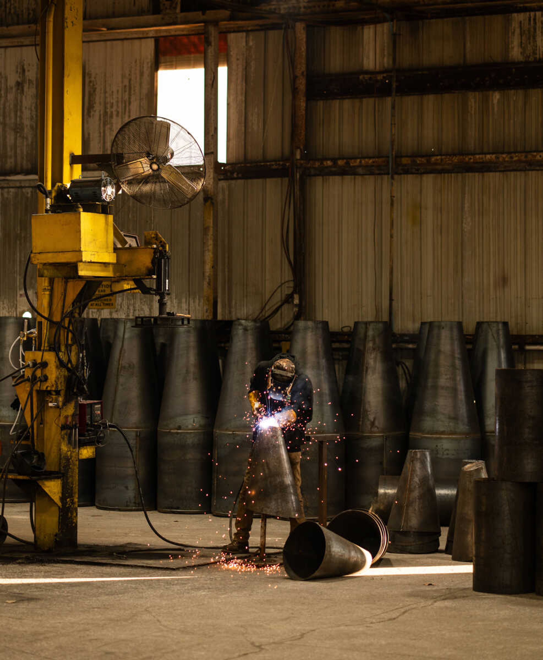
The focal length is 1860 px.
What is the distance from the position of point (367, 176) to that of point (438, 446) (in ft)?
16.9

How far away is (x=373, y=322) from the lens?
20.9m

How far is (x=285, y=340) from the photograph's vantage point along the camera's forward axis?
2369 centimetres

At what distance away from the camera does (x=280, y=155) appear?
79.2ft

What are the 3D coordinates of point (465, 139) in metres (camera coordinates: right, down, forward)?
(2.42, -2.38, 23.25)

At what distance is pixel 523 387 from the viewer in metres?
12.7

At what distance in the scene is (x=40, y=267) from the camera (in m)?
14.9

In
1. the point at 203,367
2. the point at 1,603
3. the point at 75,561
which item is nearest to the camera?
the point at 1,603

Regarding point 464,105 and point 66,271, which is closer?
point 66,271

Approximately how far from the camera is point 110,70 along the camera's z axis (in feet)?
83.1

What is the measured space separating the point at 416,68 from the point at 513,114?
4.61ft

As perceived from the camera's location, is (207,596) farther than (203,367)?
No

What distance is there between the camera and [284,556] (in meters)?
13.6

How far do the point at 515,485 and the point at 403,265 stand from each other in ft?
36.2

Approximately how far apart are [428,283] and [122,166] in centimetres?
948

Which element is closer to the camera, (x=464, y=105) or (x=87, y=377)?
(x=87, y=377)

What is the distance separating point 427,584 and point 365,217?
36.3ft

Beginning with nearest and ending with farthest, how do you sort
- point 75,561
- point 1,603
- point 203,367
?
point 1,603 → point 75,561 → point 203,367

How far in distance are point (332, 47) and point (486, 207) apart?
2973 mm

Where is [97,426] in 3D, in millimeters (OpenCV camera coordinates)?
(-1445, 801, 15437)

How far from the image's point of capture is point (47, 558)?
14523 mm

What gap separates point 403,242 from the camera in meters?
23.4

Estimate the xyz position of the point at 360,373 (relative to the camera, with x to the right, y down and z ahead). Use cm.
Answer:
(98, 48, 2056)
